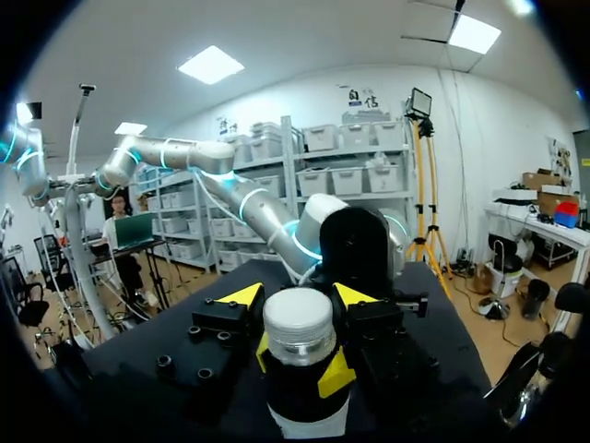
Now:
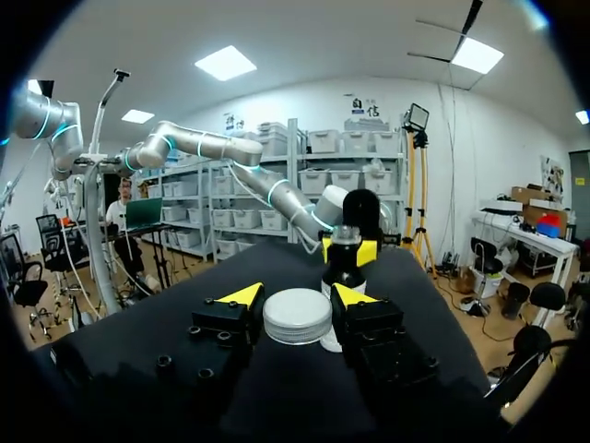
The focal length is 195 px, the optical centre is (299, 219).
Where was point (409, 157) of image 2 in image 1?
[415, 148]
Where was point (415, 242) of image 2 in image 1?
[428, 241]
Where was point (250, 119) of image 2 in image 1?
[243, 121]
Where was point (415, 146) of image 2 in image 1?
[420, 135]
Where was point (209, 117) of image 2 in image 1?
[202, 123]
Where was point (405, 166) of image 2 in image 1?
[411, 158]
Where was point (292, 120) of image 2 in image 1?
[285, 118]
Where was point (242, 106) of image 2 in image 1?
[235, 108]
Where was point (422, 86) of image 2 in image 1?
[421, 71]
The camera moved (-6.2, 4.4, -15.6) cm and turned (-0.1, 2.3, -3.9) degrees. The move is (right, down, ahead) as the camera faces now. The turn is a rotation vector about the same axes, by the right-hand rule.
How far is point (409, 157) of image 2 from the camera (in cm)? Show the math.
In image 1: (415, 148)
Lens distortion: too large to triangulate
Depth ≈ 156.8 cm
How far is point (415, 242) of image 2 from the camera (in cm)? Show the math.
In image 1: (428, 241)
Lens distortion: too large to triangulate
Depth ≈ 201.6 cm
